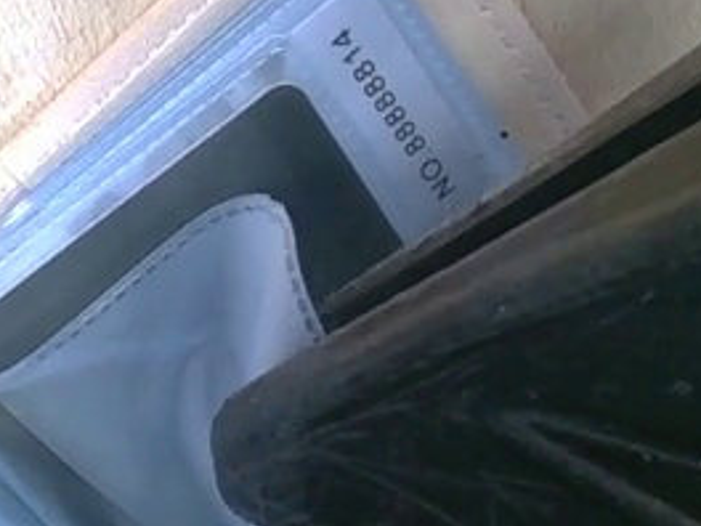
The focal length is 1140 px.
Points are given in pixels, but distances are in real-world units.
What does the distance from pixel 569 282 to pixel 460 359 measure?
1.3 centimetres

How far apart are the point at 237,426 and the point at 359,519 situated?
0.049 feet

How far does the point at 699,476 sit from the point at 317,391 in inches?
1.31

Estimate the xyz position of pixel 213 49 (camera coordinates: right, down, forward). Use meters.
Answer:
(-0.016, -0.024, 0.134)

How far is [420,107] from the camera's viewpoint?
14.5cm

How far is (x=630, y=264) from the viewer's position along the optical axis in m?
0.077

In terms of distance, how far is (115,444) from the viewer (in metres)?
0.138

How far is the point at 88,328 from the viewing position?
13.5cm

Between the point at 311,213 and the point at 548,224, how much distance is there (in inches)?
2.31

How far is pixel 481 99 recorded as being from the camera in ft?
0.490

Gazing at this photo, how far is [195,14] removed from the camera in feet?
0.436

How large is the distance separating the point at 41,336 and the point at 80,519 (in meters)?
0.024

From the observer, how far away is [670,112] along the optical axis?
93 mm

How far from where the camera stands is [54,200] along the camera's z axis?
0.132 metres

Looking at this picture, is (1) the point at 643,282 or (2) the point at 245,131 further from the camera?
(2) the point at 245,131

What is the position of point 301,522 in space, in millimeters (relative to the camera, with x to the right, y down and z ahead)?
(-5, 25, 106)

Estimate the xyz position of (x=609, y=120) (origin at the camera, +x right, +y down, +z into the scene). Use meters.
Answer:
(0.022, -0.012, 0.102)

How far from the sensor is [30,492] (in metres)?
0.137

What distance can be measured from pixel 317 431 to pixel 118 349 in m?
0.043
